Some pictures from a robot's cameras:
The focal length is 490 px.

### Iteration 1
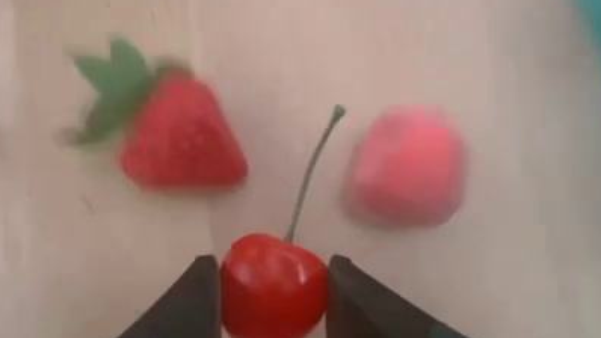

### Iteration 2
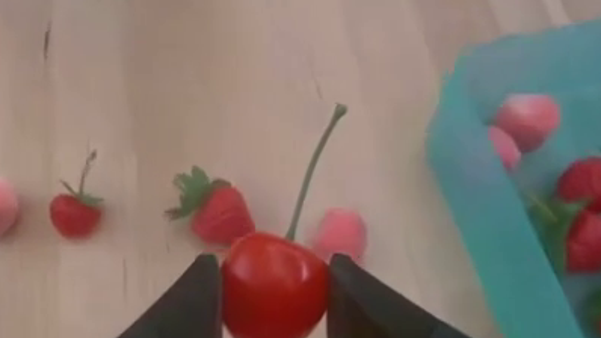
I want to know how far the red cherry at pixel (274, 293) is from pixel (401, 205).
0.197 meters
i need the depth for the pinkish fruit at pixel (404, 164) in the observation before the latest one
0.124 meters
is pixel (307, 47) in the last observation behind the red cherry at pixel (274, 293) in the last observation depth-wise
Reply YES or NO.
YES
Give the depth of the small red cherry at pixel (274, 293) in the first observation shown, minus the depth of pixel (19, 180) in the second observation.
-0.170 meters
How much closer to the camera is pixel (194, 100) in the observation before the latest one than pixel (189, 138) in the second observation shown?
0.168 meters
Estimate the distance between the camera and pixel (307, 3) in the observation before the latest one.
0.155 meters
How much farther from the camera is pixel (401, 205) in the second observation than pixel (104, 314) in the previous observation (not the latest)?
0.151 meters
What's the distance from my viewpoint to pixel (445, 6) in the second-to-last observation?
0.159 meters
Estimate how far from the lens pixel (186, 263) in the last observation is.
0.256 meters
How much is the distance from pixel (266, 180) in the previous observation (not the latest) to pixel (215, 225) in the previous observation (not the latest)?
0.020 meters
